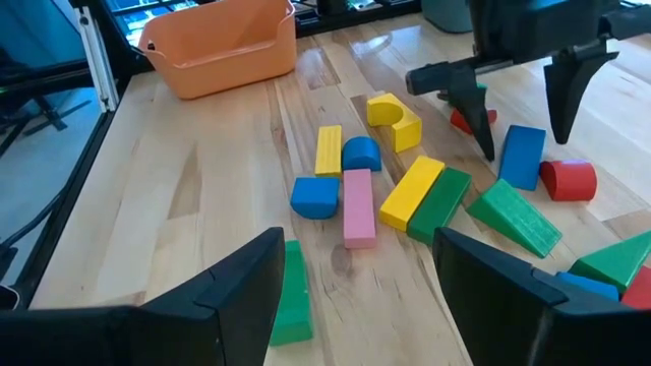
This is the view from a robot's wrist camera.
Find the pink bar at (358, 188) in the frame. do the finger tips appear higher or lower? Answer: Lower.
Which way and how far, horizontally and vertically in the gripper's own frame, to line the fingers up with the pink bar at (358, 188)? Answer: 0.5in to the right, then 1.9in down.
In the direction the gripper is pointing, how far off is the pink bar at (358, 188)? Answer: ~6.7in.
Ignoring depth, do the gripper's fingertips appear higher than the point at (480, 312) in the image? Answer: Yes.
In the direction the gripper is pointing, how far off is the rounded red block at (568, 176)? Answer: ~6.0in.
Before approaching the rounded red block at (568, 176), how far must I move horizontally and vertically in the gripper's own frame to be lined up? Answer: 7.0in to the right, then 1.2in down.
